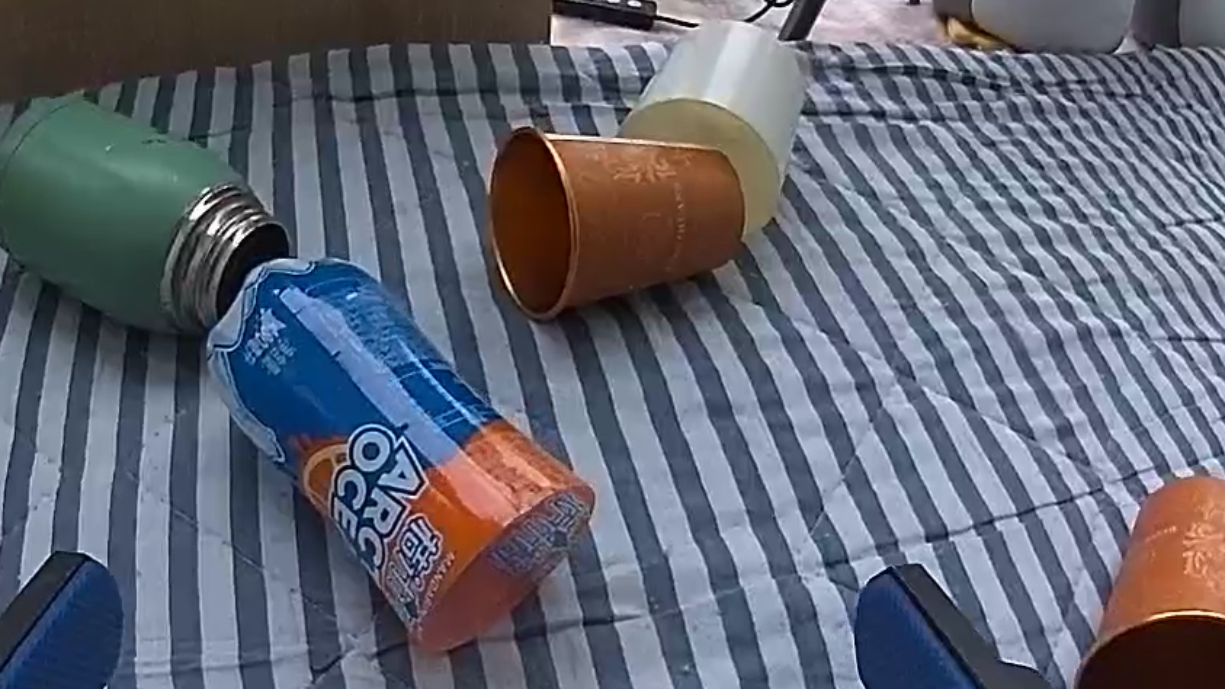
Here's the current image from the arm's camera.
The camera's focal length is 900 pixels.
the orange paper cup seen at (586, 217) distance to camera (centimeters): 31.0
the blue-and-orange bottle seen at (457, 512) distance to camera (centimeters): 22.7
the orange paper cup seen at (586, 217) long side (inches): 4.1
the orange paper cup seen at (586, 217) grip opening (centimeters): 5.9
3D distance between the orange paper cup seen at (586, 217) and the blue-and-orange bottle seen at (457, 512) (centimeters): 12.5
